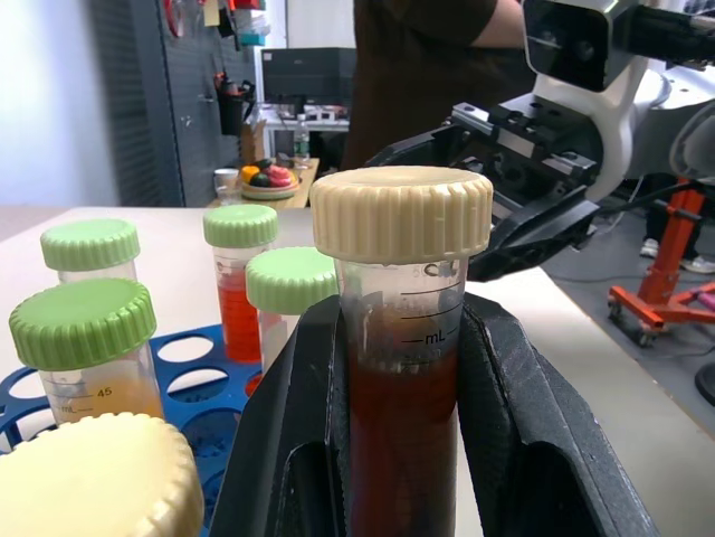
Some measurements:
[request] Which is farther from the spot the photo was taken from, the point at [134, 304] or the cream-capped brown tube at [402, 370]?
A) the cream-capped brown tube at [402, 370]
B) the point at [134, 304]
[reply] B
[request] From the camera, how far is the point at [20, 507]?
A) 6.5 centimetres
B) 12.9 centimetres
C) 51.9 centimetres
D) 25.9 centimetres
[reply] A
[request] How long would a straight line from the cream-capped brown tube at [402, 370] to the point at [91, 288] be?
A) 10.8 centimetres
B) 17.0 centimetres
[reply] A
[request] How much distance separates the camera from the point at [410, 507]?
A) 2.7 centimetres
B) 4.0 centimetres
C) 8.7 centimetres
D) 5.9 centimetres
[reply] C
[request] Estimate, in the real 3D scene, the distance from the point at [410, 507] to the point at [251, 182].
A) 64.4 centimetres
B) 132.3 centimetres
[reply] B
[request] Compare the point at [251, 182] with the point at [303, 401]: which one is closer to the camera?
A) the point at [303, 401]
B) the point at [251, 182]
[reply] A
